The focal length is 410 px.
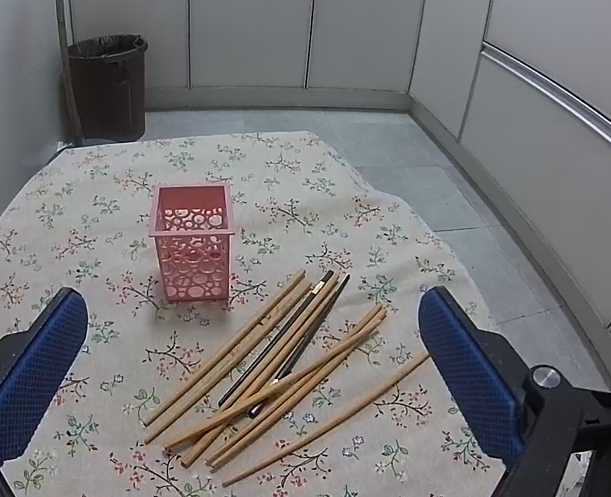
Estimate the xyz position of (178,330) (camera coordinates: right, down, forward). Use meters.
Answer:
(-0.123, 0.084, 0.388)

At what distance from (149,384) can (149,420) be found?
0.123 ft

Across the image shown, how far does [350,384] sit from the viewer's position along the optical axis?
0.366 meters

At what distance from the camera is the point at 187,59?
1.196m

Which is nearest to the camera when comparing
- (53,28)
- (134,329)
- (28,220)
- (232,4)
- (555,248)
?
(134,329)

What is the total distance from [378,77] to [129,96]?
2.868ft

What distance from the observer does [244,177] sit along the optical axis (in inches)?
23.05

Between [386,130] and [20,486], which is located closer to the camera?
[20,486]

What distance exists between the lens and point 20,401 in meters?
0.070

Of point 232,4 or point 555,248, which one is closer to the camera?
point 555,248

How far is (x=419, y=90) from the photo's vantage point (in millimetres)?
1364

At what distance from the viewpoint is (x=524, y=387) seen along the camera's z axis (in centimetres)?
7.5

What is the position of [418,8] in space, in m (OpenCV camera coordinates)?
(0.420, -0.811, 1.209)

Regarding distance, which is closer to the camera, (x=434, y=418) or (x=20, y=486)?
(x=20, y=486)

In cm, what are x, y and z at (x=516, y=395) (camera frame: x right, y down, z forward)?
(4.4, 3.2, 7.4)

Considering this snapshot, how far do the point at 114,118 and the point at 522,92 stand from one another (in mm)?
1112

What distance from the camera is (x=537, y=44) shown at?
0.753 meters

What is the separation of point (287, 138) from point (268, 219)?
0.702ft

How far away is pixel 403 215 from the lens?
571 millimetres

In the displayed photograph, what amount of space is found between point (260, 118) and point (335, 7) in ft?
1.506

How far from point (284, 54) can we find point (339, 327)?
43.76 inches

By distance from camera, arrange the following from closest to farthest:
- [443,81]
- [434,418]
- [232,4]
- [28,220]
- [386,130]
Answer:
1. [434,418]
2. [28,220]
3. [232,4]
4. [443,81]
5. [386,130]

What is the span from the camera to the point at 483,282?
2.835ft
